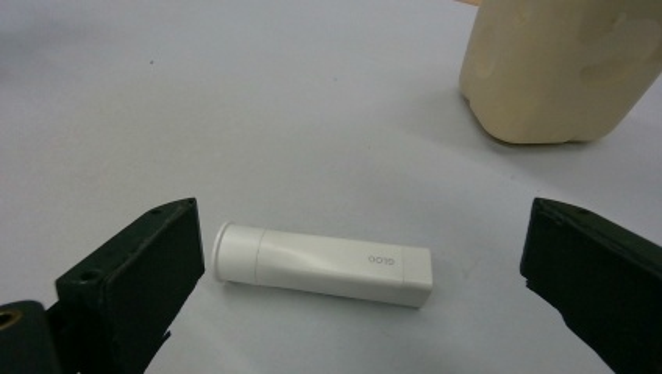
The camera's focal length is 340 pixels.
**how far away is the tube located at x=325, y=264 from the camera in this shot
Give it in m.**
The tube located at x=325, y=264 has a depth from the camera of 0.134m.

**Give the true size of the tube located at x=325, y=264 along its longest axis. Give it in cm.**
A ruler laid along the tube located at x=325, y=264 would read about 8.6cm.

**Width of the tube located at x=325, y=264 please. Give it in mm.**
The true width of the tube located at x=325, y=264 is 22mm.

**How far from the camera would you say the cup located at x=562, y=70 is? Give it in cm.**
The cup located at x=562, y=70 has a depth from the camera of 16.6cm.

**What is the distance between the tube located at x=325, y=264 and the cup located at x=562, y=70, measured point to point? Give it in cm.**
The distance from the tube located at x=325, y=264 to the cup located at x=562, y=70 is 15.0cm.

